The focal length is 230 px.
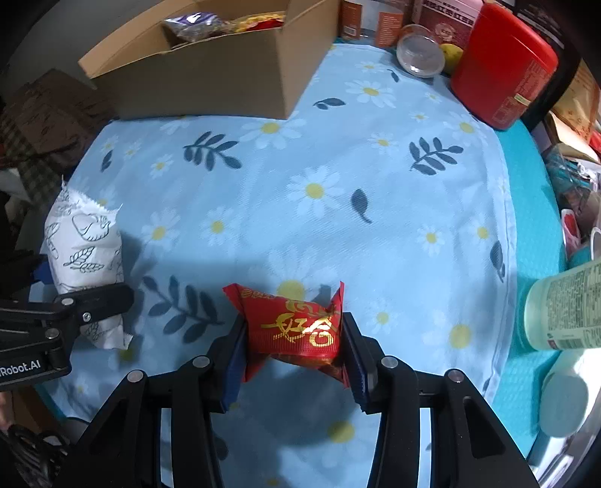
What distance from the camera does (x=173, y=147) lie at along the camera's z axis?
0.169 meters

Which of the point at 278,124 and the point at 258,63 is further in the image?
the point at 278,124

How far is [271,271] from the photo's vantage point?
13.3 centimetres

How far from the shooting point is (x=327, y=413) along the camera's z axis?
108 millimetres

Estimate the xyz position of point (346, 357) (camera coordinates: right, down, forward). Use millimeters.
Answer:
(21, 42, 88)

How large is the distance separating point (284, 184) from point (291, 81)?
0.293 feet

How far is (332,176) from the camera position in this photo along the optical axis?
0.148 meters

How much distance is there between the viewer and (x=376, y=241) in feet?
0.440

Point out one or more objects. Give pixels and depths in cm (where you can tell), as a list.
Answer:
- red snack packet [295, 327]: 9.0 cm
- clear round lid [421, 56]
- red lidded container [503, 64]
- pale green bottle [564, 308]

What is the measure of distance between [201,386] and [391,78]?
0.301 m

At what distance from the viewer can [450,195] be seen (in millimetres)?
139

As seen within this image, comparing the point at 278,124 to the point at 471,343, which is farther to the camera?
the point at 278,124

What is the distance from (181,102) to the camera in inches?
6.33

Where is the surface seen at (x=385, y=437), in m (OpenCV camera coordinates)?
(0.023, 0.047, 0.043)

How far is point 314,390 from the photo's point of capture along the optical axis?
113 millimetres

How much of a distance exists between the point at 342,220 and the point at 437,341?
0.096 metres

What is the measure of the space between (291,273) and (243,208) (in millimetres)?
53

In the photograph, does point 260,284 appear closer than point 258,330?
No
